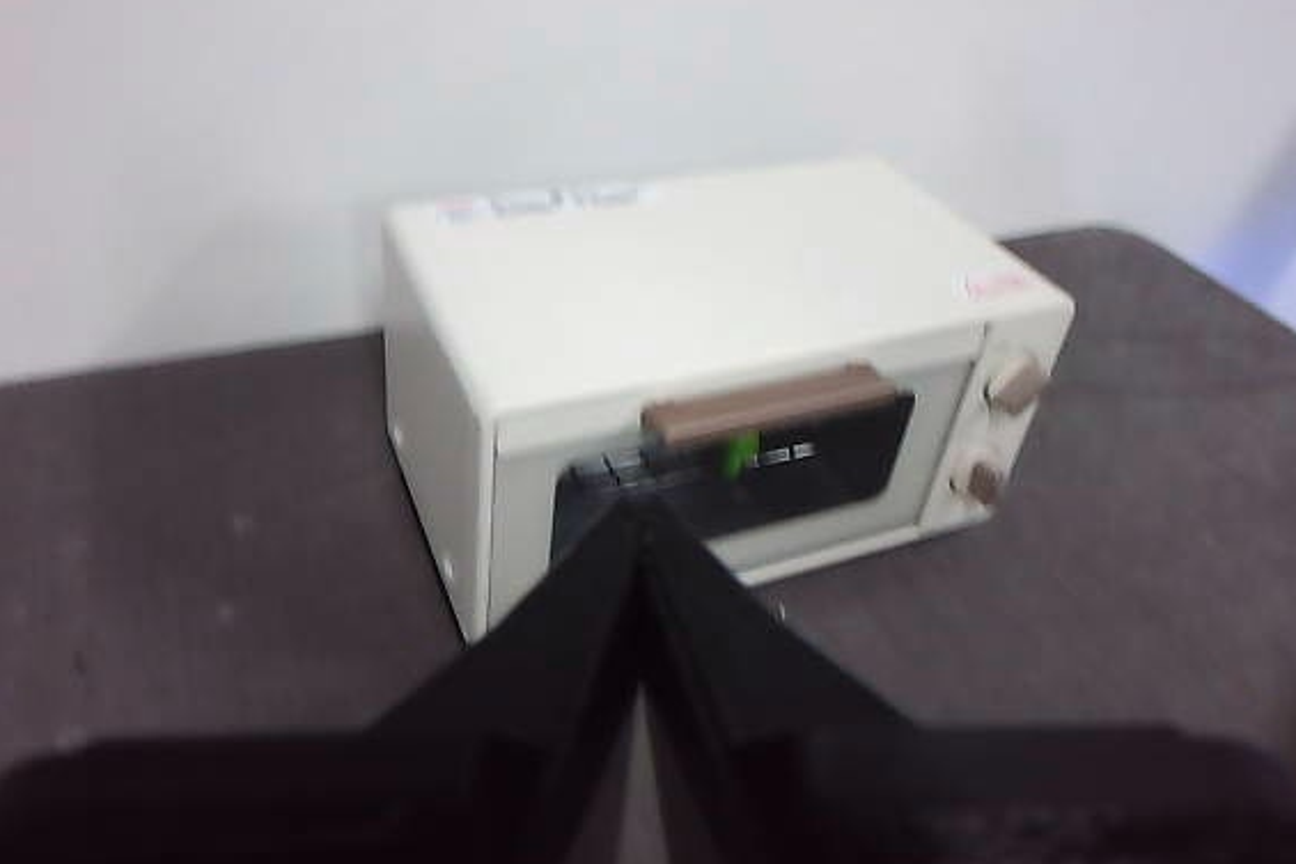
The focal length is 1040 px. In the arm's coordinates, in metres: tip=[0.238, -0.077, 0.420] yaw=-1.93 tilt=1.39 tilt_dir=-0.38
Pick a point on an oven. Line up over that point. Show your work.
Oven: at (721, 367)
Where the gripper would land: below the image
Error right in the image ≈ 0.060 m
Error up in the image ≈ 0.342 m
Image right, in the arm's axes = (cos(yaw), sin(yaw)) = (cos(-1.93), sin(-1.93)) = (-0.352, -0.936)
Image up, in the arm's axes = (-sin(yaw), cos(yaw)) = (0.936, -0.352)
Move = error right × image right + error up × image up = 0.060 × (-0.352, -0.936) + 0.342 × (0.936, -0.352) = (0.299, -0.177) m
Goal = tip + move = (0.238, -0.077) + (0.299, -0.177) = (0.537, -0.254) m
Length of the move = √(0.299² + (-0.177)²) = 0.347 m
Already lined up (within 0.02 m)? 0.347 ≥ 0.02, so no
